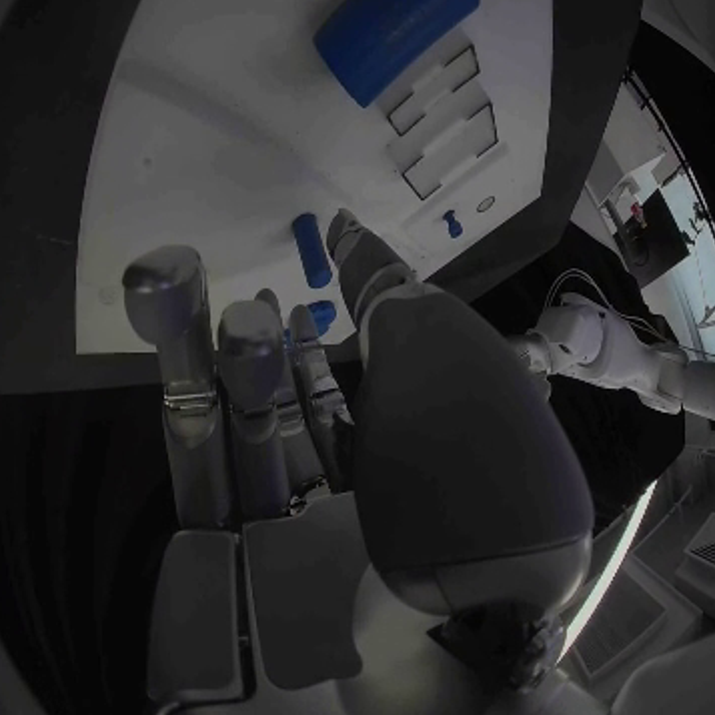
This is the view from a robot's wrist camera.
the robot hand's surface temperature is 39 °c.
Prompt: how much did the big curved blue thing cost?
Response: can't tell from the photo

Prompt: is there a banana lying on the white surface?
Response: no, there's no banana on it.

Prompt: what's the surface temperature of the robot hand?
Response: 39 °c

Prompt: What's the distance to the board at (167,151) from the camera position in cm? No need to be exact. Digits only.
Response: 8

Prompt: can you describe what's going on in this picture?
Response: a grey robotic hand is reaching over a white surface that has several blue objects and some black outlines on it. a white robot arm is visible off to the right, and the edges of the scene are mostly dark. there's a brighter room in the background.

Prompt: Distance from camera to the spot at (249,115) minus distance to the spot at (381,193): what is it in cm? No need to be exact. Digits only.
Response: -9

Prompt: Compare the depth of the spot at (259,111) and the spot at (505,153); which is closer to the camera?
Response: spot at (259,111)

